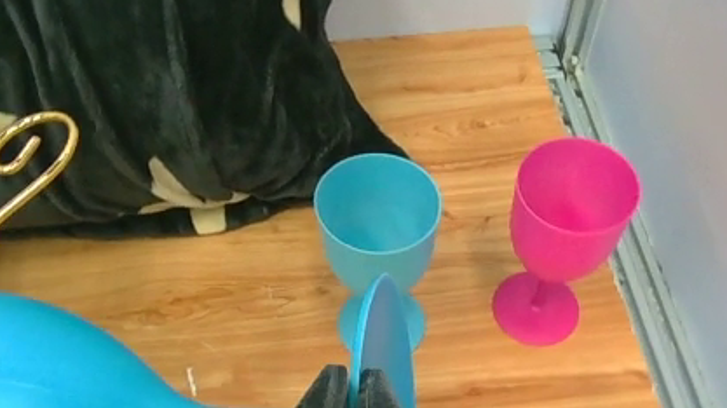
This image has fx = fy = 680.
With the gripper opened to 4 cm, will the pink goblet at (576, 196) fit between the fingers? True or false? false
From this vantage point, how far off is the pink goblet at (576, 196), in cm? Around 51.0 cm.
